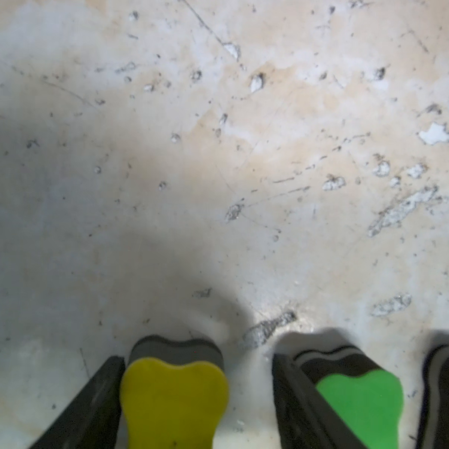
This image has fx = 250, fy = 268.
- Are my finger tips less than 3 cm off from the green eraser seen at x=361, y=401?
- No.
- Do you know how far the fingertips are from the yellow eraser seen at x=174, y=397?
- About 1.7 cm.
